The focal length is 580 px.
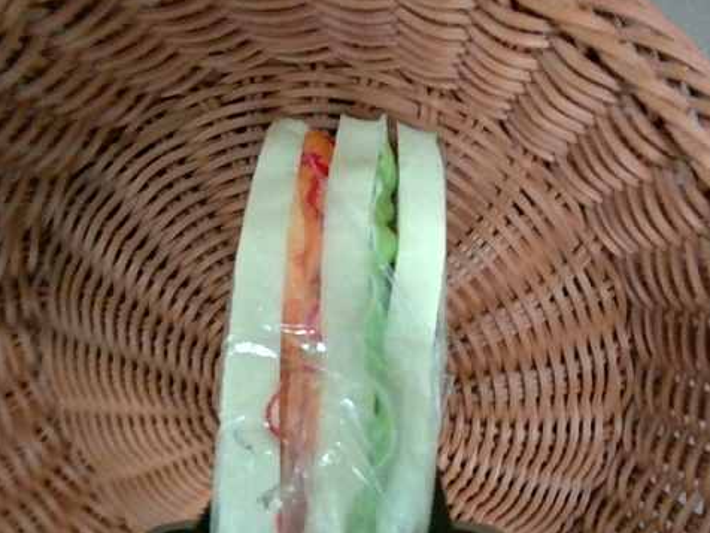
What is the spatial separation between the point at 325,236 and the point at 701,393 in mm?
121

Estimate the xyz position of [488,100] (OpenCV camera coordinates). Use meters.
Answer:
(0.038, -0.047, 0.166)

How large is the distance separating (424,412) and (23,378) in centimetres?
17.6

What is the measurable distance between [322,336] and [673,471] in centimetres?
12.9

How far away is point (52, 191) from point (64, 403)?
84 mm

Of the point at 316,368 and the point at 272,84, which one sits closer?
the point at 316,368

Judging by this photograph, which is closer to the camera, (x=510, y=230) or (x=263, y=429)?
(x=263, y=429)

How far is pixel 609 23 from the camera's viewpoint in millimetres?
127

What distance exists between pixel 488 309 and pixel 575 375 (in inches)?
1.47

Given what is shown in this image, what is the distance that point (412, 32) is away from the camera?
15.3 cm

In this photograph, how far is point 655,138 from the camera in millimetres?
134

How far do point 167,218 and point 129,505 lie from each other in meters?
0.12

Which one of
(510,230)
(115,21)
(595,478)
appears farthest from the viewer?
(595,478)

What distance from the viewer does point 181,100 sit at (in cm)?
19.0

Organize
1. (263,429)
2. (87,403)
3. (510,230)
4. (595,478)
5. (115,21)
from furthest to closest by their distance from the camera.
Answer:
(87,403)
(595,478)
(510,230)
(115,21)
(263,429)

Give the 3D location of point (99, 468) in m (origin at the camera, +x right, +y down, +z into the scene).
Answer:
(-0.105, 0.083, 0.235)

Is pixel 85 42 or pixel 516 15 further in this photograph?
pixel 85 42

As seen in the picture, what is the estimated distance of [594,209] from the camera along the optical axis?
0.563 feet

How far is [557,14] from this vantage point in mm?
126

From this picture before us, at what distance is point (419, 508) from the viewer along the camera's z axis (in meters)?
0.12

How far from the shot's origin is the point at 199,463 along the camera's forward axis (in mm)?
225

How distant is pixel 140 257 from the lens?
205 mm

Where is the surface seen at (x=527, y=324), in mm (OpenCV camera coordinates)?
(57, 19, 187)
